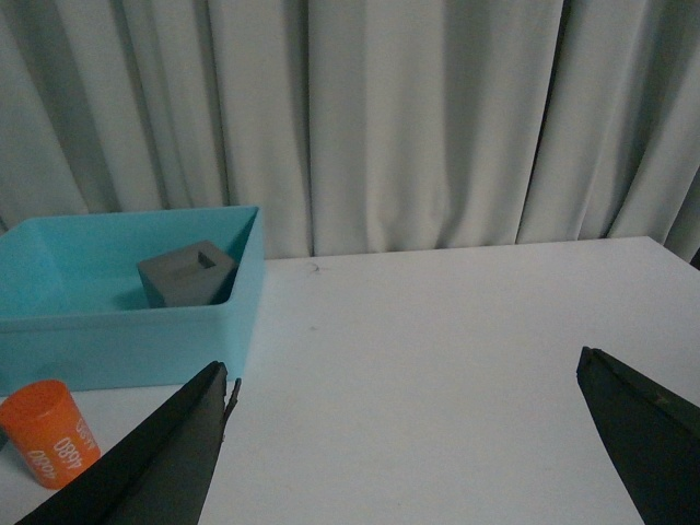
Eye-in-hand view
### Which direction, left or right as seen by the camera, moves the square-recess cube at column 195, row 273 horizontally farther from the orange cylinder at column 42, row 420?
right

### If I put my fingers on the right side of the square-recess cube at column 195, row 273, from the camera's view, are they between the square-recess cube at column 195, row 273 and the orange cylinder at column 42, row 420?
no

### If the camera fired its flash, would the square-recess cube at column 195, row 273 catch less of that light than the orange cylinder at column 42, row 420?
yes

